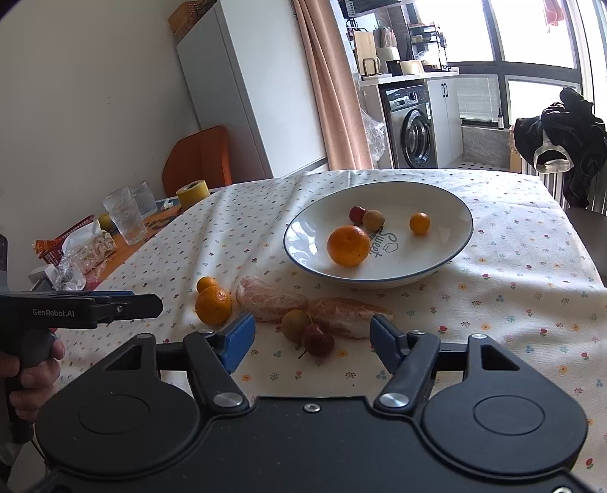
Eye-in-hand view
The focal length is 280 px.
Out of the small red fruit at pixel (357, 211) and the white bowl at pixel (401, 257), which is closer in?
The white bowl is closer.
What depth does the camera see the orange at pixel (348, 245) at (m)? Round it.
Estimated at 0.28 meters.
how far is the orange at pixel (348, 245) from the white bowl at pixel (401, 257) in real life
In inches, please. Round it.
Best guess: 2 inches.
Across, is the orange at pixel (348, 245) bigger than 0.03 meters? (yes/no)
Yes.
